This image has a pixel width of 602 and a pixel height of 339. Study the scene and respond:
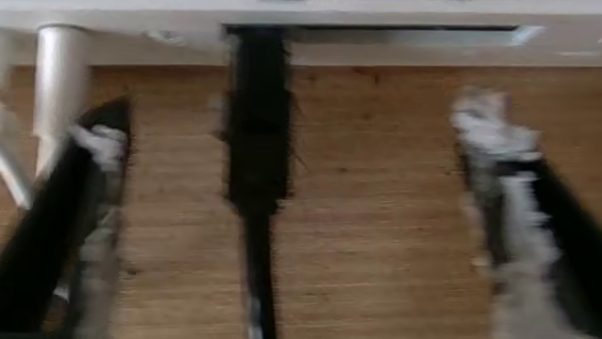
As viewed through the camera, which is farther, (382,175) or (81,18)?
(382,175)

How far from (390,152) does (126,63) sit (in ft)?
0.200

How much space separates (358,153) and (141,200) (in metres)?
0.049

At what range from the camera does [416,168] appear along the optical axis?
155 mm

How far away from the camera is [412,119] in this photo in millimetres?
157

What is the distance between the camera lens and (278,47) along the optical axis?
0.402ft

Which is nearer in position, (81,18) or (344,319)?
(81,18)

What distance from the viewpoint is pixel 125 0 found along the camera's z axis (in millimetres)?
112

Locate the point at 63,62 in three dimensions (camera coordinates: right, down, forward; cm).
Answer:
(-4.3, -1.9, 12.2)

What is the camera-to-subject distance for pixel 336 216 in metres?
0.152

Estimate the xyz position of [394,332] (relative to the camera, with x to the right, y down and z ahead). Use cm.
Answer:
(1.9, 3.4, 14.9)

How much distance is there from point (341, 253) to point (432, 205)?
0.074 feet

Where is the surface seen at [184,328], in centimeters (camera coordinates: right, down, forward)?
(-2.5, 3.4, 14.7)

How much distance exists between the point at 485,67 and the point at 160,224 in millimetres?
80

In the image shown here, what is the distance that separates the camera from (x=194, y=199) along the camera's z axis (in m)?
0.151

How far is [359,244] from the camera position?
15.2 centimetres

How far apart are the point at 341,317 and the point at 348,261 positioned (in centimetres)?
1.2

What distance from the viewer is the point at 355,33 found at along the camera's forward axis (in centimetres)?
13.3

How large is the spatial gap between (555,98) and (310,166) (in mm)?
57

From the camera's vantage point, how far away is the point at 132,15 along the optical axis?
0.117m
